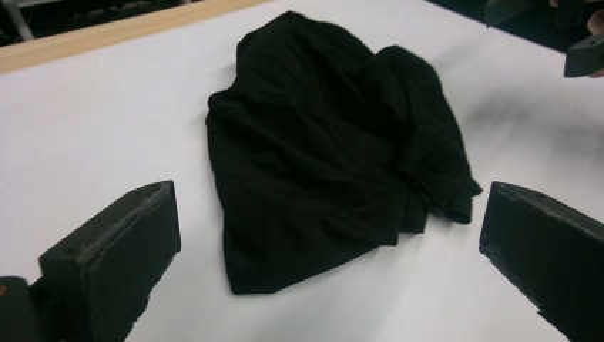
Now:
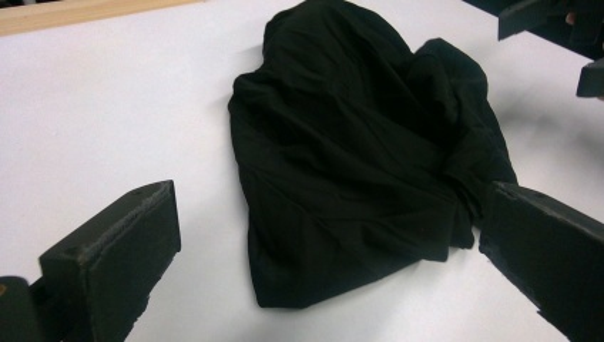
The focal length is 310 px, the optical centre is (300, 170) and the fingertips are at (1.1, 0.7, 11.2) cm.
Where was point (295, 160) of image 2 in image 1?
[264, 165]
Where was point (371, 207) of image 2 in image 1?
[330, 202]
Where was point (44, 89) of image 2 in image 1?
[41, 118]
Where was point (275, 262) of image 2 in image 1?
[247, 256]
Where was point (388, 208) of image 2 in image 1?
[345, 202]
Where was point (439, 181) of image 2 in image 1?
[392, 175]
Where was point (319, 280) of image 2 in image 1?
[285, 267]
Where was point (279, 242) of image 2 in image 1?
[249, 238]
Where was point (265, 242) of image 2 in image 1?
[237, 239]
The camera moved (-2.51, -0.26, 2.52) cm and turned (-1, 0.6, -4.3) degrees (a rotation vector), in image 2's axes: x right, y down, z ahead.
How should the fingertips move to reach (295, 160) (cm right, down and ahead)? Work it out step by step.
Match in image 1: (264, 165)
Lens distortion: small
Without the rotation = (264, 165) rotated by (1, -0.6, 4.3) degrees = (261, 157)
Disparity in x = 261 - 295 = -34 px
Pixels from centre = 261 - 300 = -39 px
Depth = (focal length · move right - pixels from centre · move ahead) / disparity = (310 · (-2.51) - (-39) · 2.52) / (-34) = (-778.1 - (-98.28)) / (-34) = -679.82 / (-34) = 20.0 cm
Right of the camera = (x - centre x) · depth / focal length = (295 - 300) · 20.0 / 310 = -0.3 cm
Down from the camera = (y - centre y) · depth / focal length = (160 - 170) · 20.0 / 310 = -0.6 cm
Offset = (right, down, depth) - fingertips = (-0.3, -0.6, 20.0) - (1.1, 0.7, 11.2) = (-1.4, -1.3, 8.8) cm
Is that point where the fingertips would close? no
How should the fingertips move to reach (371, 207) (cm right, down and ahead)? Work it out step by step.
Match in image 1: (330, 202)
Lens distortion: small
Without the rotation = (330, 202) rotated by (1, -0.6, 4.3) degrees = (324, 199)
Disparity in x = 324 - 371 = -47 px
Pixels from centre = 324 - 300 = 24 px
Depth = (focal length · move right - pixels from centre · move ahead) / disparity = (310 · (-2.51) - 24 · 2.52) / (-47) = (-778.1 - 60.48) / (-47) = -838.58 / (-47) = 17.8 cm
Right of the camera = (x - centre x) · depth / focal length = (371 - 300) · 17.8 / 310 = 4.1 cm
Down from the camera = (y - centre y) · depth / focal length = (207 - 170) · 17.8 / 310 = 2.1 cm
Offset = (right, down, depth) - fingertips = (4.1, 2.1, 17.8) - (1.1, 0.7, 11.2) = (3.0, 1.4, 6.6) cm
Is that point where the fingertips would close? no
